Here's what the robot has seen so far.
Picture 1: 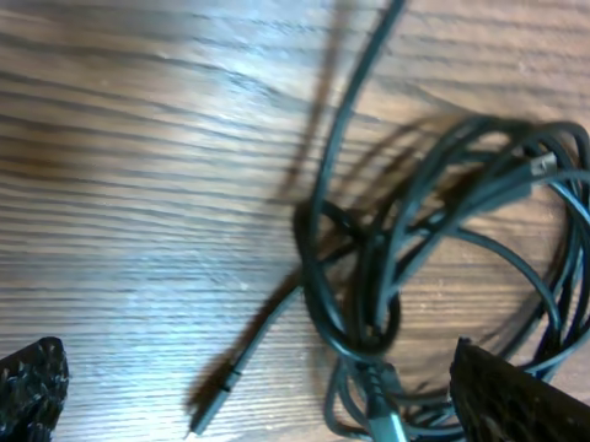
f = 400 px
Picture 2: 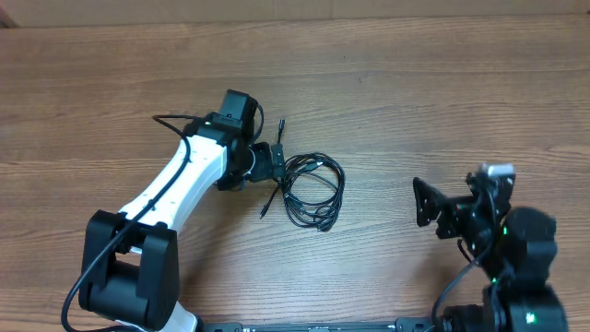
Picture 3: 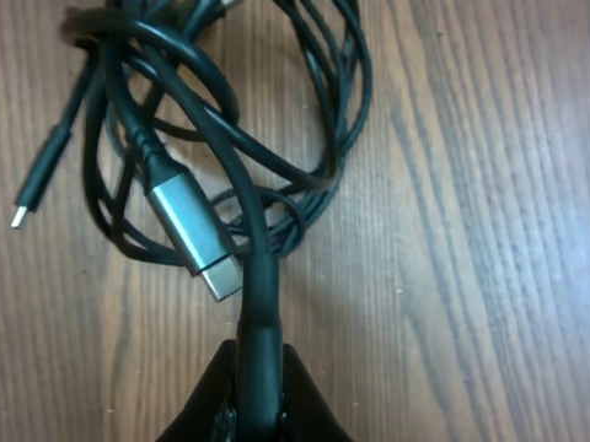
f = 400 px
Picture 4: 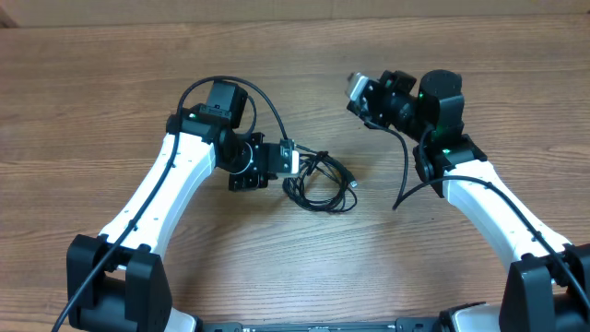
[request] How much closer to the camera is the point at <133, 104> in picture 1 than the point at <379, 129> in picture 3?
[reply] 4.0 inches
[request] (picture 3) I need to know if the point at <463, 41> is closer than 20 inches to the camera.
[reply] yes
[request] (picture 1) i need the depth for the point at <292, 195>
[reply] roughly 5.9 inches
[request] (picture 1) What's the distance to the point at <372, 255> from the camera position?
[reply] roughly 5.6 inches
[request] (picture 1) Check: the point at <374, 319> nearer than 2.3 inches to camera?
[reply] no
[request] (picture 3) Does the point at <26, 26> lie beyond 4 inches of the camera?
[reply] yes
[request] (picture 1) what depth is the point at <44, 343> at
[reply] roughly 3.2 inches
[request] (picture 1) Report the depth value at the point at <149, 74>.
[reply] roughly 4.7 inches
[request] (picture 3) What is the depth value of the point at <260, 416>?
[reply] roughly 2.5 inches
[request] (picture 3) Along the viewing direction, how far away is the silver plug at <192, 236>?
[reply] roughly 3.6 inches
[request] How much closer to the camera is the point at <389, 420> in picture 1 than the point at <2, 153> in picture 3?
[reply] 3.4 inches
